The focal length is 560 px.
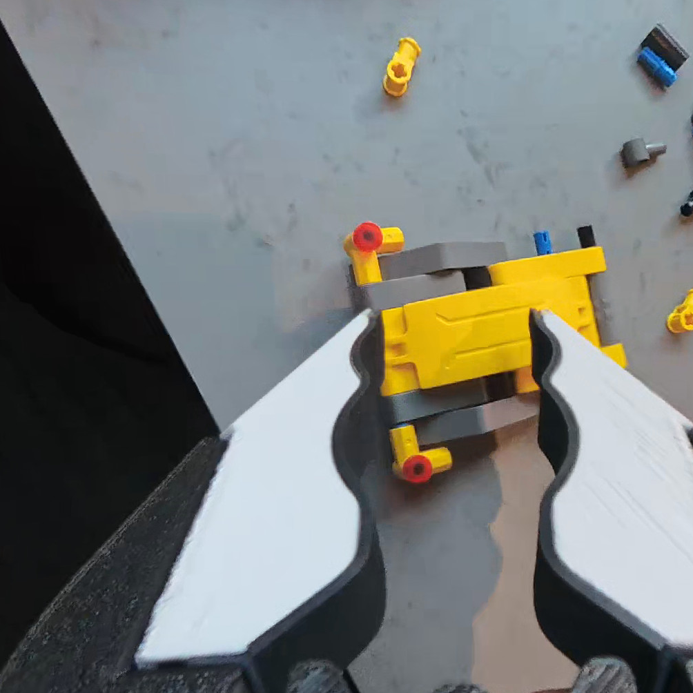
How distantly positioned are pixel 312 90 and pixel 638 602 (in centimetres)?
16.7

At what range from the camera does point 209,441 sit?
100 mm

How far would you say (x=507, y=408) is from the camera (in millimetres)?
157

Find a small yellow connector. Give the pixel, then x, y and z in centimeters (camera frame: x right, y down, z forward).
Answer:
(399,67), at (2.1, -8.5, 17.6)

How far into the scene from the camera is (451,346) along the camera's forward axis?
15.1 cm

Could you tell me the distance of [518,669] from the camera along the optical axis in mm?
163

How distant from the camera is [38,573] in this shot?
245 millimetres

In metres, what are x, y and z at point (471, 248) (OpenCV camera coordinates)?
(0.040, -0.028, 0.161)

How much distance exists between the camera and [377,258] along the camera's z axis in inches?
6.26

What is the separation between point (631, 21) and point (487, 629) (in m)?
0.216

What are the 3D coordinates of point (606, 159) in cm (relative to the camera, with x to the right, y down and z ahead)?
(9.4, -6.5, 18.3)

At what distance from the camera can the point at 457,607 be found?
0.164 m

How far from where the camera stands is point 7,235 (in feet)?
0.903
